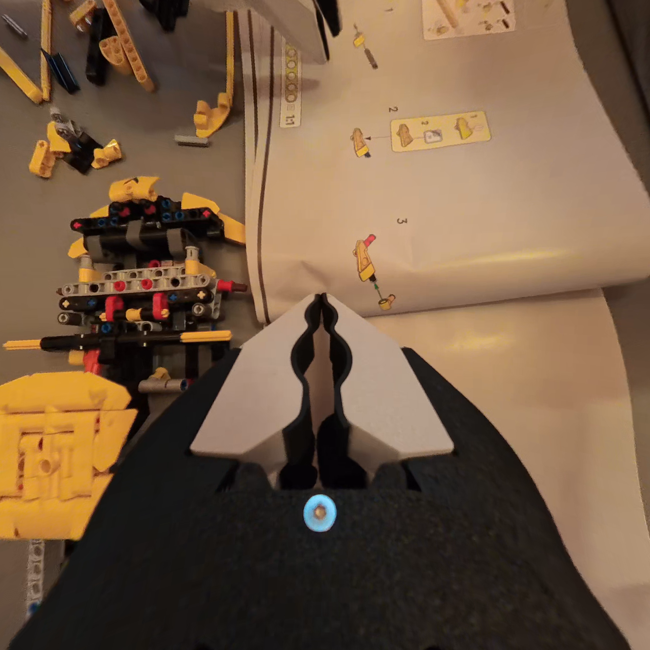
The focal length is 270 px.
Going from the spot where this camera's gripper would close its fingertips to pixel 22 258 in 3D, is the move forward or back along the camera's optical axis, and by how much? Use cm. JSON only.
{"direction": "forward", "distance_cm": 3.7}

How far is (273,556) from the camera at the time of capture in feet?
0.145

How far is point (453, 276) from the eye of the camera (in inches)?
5.70

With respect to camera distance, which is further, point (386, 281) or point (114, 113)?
point (114, 113)

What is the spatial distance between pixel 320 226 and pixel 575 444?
18.0 centimetres

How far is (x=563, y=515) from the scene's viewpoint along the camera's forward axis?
0.143 metres

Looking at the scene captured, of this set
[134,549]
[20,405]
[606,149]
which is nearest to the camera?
[134,549]

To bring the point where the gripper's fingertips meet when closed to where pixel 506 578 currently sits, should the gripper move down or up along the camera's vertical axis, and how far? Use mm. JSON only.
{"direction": "down", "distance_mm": 54}

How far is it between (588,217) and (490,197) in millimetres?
48

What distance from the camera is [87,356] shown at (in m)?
0.141

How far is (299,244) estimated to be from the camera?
0.148m

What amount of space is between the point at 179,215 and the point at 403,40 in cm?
18.1

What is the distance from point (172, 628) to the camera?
0.038 m

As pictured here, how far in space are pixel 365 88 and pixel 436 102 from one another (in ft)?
0.147

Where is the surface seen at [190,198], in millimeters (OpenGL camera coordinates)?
(-82, 77, -166)

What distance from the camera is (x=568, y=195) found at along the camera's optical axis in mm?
145

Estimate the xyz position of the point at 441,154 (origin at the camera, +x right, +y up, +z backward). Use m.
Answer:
(0.068, 0.100, -0.160)

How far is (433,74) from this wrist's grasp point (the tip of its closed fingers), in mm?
158

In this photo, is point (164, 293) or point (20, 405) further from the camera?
point (164, 293)

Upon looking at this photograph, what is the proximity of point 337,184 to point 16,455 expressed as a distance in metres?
0.192

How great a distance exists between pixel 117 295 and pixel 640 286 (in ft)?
0.964

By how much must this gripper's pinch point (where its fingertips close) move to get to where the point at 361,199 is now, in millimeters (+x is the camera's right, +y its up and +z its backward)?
(22, 57, -4)

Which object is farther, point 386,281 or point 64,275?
point 64,275

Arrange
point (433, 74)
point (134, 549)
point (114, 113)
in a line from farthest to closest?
point (114, 113), point (433, 74), point (134, 549)

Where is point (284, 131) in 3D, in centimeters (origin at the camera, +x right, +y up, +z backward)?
(-2.5, 12.1, -17.0)

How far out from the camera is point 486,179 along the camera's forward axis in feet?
0.505

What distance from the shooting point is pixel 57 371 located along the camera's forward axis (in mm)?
179
